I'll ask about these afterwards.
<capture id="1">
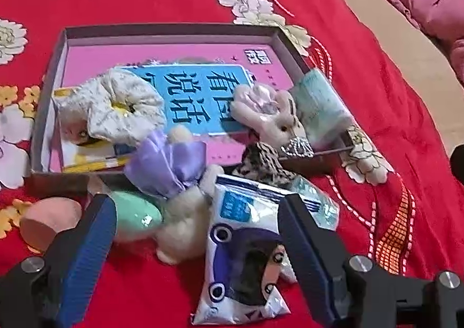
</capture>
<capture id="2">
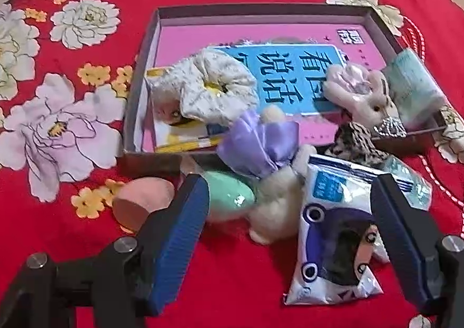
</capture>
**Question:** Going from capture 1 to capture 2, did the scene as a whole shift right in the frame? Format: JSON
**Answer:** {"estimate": "yes"}

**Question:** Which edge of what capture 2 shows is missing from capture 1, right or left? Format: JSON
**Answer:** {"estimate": "left"}

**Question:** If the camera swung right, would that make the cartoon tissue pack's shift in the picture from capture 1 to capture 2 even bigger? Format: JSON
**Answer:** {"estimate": "no"}

